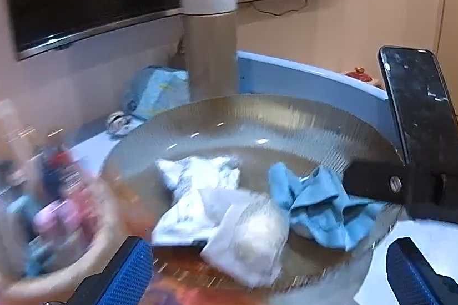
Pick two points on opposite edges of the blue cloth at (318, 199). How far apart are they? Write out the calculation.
Real size ≈ 6.5 cm
Opposite edges: (298, 233), (335, 174)
Apparent size = √((335 − 298)² + (233 − 174)²) = 70 px
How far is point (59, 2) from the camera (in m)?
0.32
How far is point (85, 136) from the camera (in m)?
0.47
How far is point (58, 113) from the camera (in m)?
0.46
